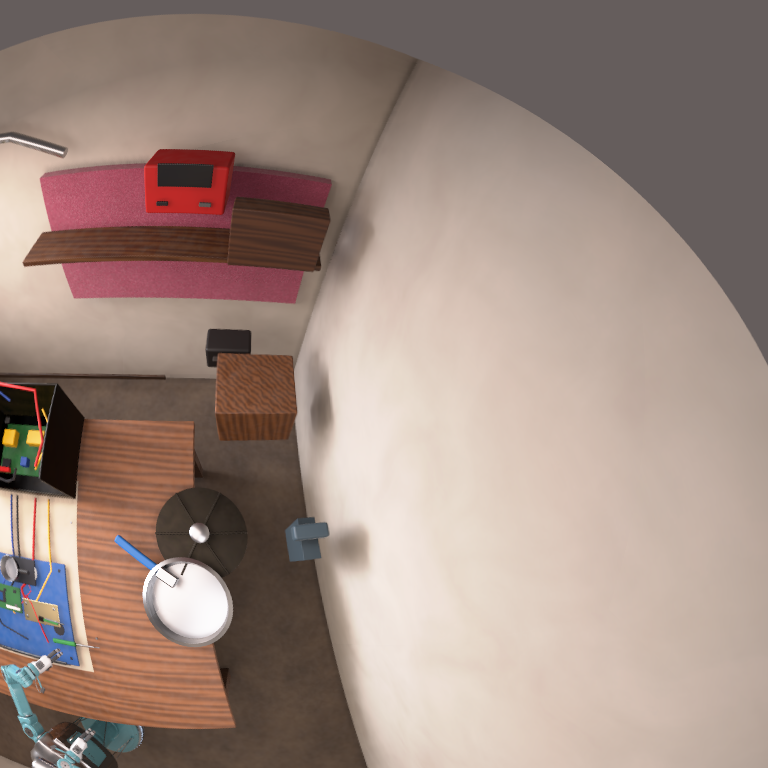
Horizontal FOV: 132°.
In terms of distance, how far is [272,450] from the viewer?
253.0 centimetres

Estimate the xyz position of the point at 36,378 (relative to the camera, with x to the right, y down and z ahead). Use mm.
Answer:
(-3141, -50, 1821)

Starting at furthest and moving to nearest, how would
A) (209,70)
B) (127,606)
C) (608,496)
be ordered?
(127,606) > (209,70) > (608,496)

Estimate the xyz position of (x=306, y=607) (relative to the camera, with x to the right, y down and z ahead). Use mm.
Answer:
(-562, 1621, 1990)

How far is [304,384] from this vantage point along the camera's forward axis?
238.7 centimetres

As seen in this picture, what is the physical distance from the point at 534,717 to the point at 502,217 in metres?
1.128

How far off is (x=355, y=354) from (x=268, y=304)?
38.50 inches

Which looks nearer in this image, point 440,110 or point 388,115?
point 440,110

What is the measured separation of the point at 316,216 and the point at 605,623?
4.719ft

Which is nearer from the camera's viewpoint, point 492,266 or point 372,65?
point 492,266

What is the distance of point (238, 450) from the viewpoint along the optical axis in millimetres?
2414

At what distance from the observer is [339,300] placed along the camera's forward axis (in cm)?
165.0

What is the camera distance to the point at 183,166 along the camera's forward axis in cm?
85.4

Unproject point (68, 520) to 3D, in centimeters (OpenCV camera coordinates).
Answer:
(-163.2, 70.6, 105.8)

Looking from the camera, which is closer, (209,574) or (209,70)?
(209,70)

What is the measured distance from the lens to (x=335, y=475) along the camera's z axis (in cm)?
167.3

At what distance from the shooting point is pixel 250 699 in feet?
4.711

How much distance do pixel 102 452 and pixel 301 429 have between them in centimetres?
146.6

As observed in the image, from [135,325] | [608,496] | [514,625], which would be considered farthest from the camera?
[135,325]

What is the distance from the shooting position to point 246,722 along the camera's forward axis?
130.9cm

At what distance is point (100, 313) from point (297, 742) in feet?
10.963

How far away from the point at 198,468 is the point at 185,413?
615 millimetres

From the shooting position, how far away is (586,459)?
18.06 inches
